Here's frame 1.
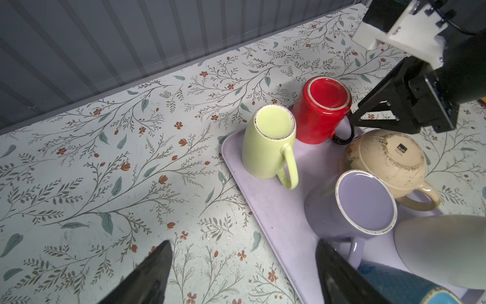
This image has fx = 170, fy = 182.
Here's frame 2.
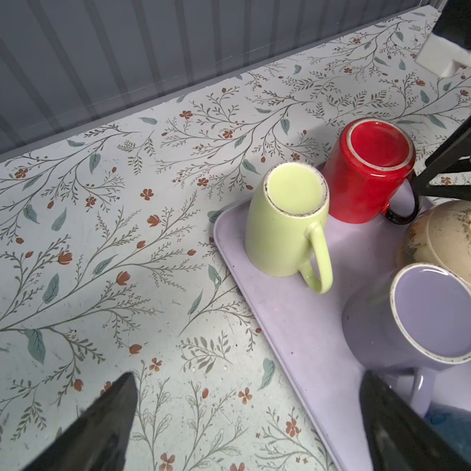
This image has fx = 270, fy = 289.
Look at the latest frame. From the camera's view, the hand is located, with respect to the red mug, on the left.
